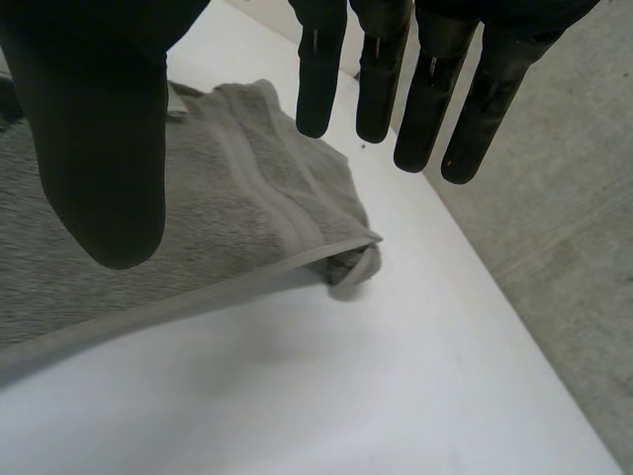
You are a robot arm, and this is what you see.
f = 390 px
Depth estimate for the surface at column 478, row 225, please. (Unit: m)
The camera is 0.679 m from the surface at column 478, row 225.
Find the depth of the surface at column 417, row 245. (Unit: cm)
Somewhere near 52.7 cm.
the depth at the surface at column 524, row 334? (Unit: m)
It's 0.576 m away.
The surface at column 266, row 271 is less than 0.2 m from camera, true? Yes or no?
no
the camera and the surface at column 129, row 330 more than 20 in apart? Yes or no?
no
